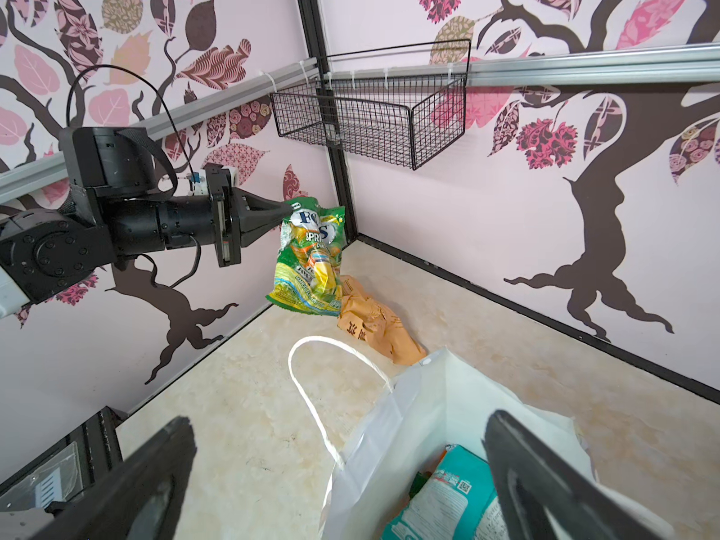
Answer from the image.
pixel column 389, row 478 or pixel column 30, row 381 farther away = pixel column 30, row 381
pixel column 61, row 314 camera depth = 51.4 cm
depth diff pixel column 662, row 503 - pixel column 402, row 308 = -28.6 cm
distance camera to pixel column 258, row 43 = 58.8 cm
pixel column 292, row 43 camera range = 63.8 cm
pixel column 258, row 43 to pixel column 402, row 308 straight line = 60.8 cm
